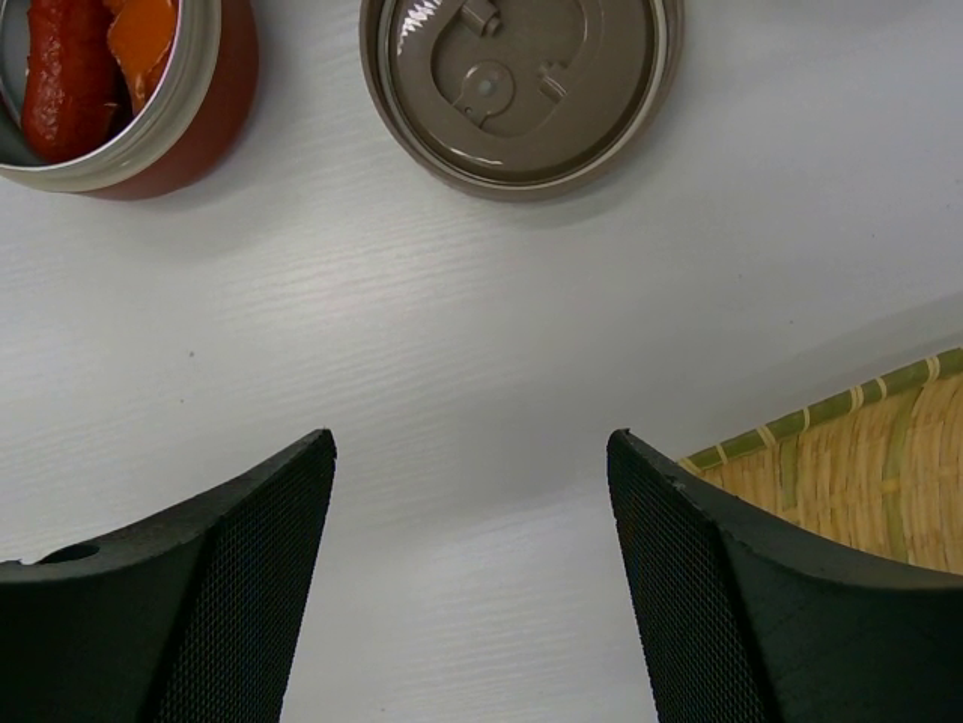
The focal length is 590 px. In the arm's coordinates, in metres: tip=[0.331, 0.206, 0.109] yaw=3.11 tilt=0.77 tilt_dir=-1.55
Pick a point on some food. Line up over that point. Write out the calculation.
Food: pixel (71, 82)
Going straight down, the gripper lands at: (480, 392)
Offset right in the picture ≈ -0.147 m
Offset up in the picture ≈ 0.113 m
Picture right, in the arm's axes = (cos(yaw), sin(yaw)) = (cos(3.11), sin(3.11)) = (-1.000, 0.032)
Picture up, in the arm's axes = (-sin(yaw), cos(yaw)) = (-0.032, -1.000)
Move = offset right × picture right + offset up × picture up = -0.147 × (-1.000, 0.032) + 0.113 × (-0.032, -1.000) = (0.143, -0.118) m
New position = tip + move = (0.331, 0.206) + (0.143, -0.118) = (0.474, 0.088) m
Length of the move = √(0.143² + (-0.118)²) = 0.185 m
Already lined up (within 0.02 m)? 0.185 ≥ 0.02, so no
